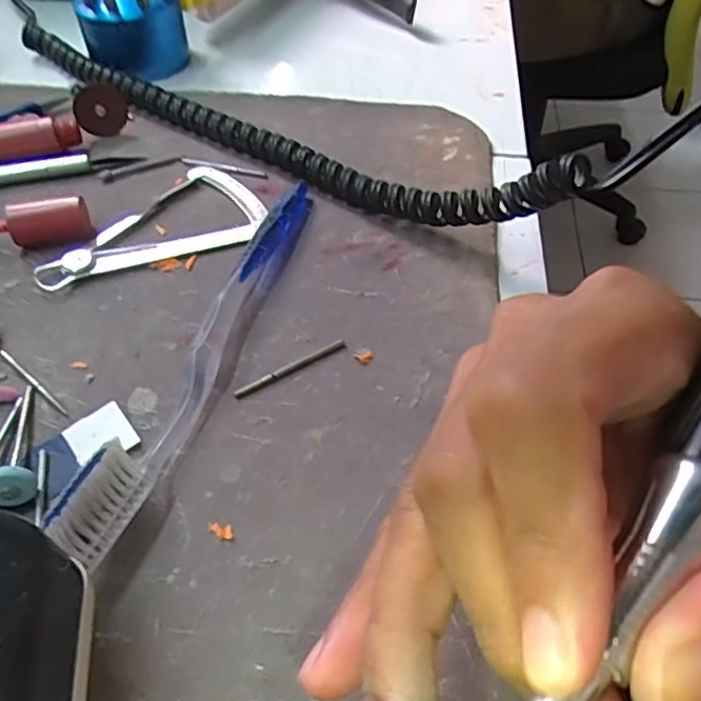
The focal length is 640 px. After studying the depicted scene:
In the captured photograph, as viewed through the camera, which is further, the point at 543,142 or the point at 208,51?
the point at 543,142

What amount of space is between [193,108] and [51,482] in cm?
20.7

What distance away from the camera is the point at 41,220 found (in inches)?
10.27

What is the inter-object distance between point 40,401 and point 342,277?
0.393ft

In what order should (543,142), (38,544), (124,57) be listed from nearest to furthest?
(38,544) < (124,57) < (543,142)

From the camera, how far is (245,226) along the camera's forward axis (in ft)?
0.923

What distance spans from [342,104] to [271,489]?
232 mm

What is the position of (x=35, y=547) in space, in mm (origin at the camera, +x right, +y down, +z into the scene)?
(-66, 41, 134)

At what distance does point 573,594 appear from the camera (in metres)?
0.095

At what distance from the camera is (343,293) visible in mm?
253

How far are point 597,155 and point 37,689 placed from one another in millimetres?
1790

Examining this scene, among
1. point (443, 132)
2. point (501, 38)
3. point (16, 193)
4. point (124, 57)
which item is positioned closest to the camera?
point (16, 193)

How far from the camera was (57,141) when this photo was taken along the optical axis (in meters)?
0.310

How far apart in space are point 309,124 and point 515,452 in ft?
0.905

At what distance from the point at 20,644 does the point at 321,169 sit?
225 millimetres

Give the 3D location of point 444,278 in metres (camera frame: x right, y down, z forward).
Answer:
(0.038, -0.029, 0.258)

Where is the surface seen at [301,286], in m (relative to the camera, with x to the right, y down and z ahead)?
(-0.020, -0.025, 0.256)

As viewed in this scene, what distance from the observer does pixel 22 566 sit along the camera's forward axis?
129 millimetres

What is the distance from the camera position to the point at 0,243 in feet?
0.891

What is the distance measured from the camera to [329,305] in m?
0.248

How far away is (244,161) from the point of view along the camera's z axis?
31.1 centimetres

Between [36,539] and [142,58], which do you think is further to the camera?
[142,58]

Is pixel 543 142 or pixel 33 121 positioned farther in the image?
pixel 543 142
